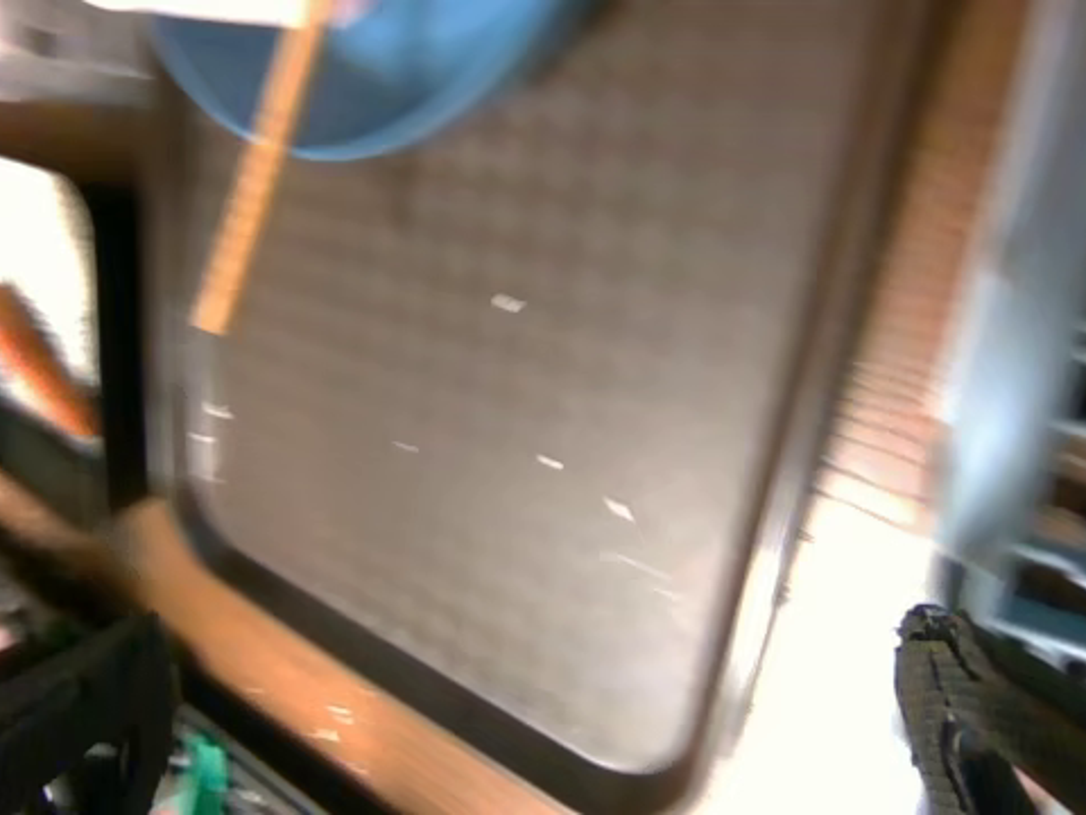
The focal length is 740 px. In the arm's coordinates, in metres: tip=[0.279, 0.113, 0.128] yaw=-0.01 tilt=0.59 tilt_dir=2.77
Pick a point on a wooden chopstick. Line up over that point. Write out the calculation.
Wooden chopstick: at (292, 59)
Spot straight below the gripper: (781, 435)
Gap right in the picture ≈ -0.137 m
Gap up in the picture ≈ 0.105 m
Picture right, in the arm's axes = (cos(yaw), sin(yaw)) = (cos(-0.01), sin(-0.01)) = (1.000, -0.010)
Picture up, in the arm's axes = (-sin(yaw), cos(yaw)) = (0.010, 1.000)
Move = gap right × picture right + gap up × picture up = -0.137 × (1.000, -0.010) + 0.105 × (0.010, 1.000) = (-0.136, 0.106) m
New position = tip + move = (0.279, 0.113) + (-0.136, 0.106) = (0.143, 0.219) m
Length of the move = √((-0.136)² + 0.106²) = 0.172 m
Lined up already (within 0.02 m)? 0.172 ≥ 0.02, so no
